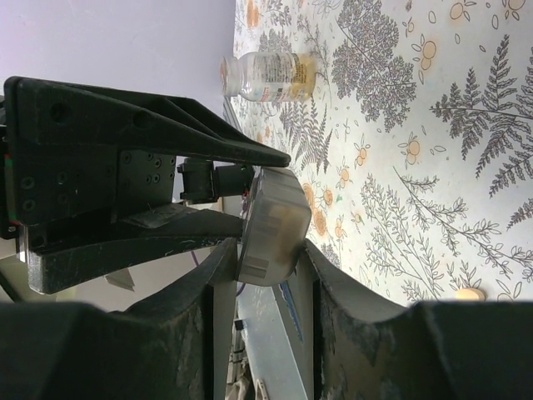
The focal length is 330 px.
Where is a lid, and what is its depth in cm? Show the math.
Location: (230, 71)
Edge pixels: (228, 58), (233, 96)
Size in the image = sqrt((233 - 228)^2 + (96 - 58)^2) = 38 px
Real size ≈ 3.7 cm
Distance from the camera = focal length * real size / size in the image = 330 * 3.7 / 38 = 32.1 cm
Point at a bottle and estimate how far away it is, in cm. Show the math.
Location: (261, 77)
Edge pixels: (221, 77), (315, 77)
Size in the image = 315 - 221 = 94 px
Real size ≈ 9.9 cm
Distance from the camera = focal length * real size / size in the image = 330 * 9.9 / 94 = 34.8 cm
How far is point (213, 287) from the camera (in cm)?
9.0
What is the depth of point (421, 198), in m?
0.217
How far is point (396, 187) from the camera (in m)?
0.240
